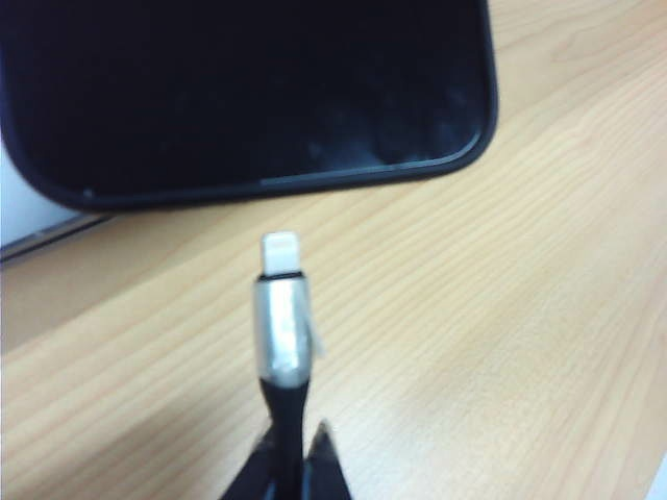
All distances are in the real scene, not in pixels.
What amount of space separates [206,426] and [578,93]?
29.8 centimetres

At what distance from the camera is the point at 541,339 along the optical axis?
0.205m

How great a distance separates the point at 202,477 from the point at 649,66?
17.04 inches

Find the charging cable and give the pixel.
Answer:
(282, 345)

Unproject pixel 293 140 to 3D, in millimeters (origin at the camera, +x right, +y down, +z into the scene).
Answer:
(-7, -17, 70)

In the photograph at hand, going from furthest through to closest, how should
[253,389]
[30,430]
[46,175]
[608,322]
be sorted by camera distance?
[608,322], [253,389], [30,430], [46,175]

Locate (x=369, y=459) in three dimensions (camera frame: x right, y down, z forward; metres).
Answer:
(0.009, 0.066, 0.150)

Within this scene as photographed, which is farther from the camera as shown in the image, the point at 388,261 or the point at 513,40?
the point at 513,40

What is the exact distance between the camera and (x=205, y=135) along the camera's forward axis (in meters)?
0.067

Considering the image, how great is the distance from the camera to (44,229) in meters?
0.115

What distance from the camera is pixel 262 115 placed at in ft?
0.228

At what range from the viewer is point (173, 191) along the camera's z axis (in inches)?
2.58

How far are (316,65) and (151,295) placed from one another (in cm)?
9.4

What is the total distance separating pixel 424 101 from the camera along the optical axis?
7.7 centimetres

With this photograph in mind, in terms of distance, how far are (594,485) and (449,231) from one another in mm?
115

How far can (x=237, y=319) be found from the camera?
0.485 ft

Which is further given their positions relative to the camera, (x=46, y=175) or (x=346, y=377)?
(x=346, y=377)

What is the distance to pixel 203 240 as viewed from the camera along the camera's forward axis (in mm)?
153
